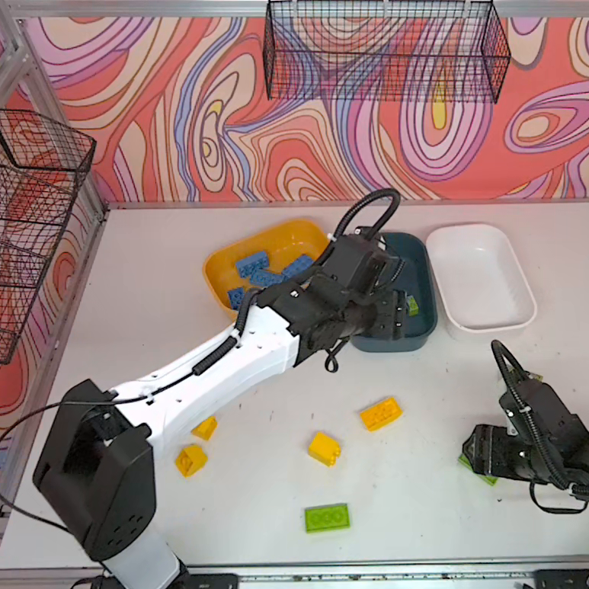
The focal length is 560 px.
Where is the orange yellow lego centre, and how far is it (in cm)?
(375, 417), 91.6 cm
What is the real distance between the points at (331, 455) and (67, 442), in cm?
48.6
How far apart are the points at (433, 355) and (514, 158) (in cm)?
49.1
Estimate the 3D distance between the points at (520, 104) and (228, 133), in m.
0.59
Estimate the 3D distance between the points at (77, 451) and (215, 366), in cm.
13.2
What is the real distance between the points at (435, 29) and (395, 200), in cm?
49.0
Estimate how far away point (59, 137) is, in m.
0.87
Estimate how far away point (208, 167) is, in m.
1.22
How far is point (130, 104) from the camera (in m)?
1.09
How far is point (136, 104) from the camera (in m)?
1.10
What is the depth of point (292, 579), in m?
0.78
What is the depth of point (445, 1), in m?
0.92
